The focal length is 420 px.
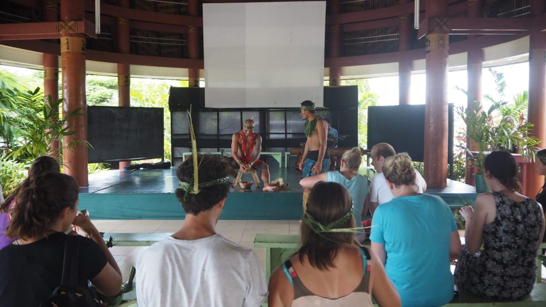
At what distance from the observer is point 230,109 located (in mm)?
10219

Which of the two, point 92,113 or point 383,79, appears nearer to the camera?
point 92,113

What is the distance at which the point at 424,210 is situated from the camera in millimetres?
2018

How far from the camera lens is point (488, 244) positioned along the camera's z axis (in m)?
2.24

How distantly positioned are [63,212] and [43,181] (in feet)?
0.45

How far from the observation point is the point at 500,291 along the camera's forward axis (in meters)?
2.22

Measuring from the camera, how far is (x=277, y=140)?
10242 millimetres

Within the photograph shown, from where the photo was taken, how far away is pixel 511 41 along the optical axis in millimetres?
7660

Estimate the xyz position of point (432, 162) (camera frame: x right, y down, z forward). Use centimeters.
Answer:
(244, 13, 646)

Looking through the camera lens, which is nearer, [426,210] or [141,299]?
[141,299]

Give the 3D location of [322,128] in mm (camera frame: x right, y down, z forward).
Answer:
(633, -322, 5430)

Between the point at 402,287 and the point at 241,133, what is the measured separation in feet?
15.1

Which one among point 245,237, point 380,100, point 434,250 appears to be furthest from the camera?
point 380,100

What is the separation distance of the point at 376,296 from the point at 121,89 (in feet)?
30.3

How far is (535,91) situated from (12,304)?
24.2ft

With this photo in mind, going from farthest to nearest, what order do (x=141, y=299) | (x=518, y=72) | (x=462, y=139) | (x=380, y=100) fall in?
(x=380, y=100)
(x=518, y=72)
(x=462, y=139)
(x=141, y=299)

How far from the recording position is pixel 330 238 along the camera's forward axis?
1445 mm

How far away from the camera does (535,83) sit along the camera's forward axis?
6637mm

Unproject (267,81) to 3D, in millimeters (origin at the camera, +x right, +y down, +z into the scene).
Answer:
(-115, -1621, 9602)

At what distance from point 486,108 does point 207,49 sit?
665cm

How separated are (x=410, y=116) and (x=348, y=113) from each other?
1.76 metres

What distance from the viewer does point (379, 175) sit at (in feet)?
10.4
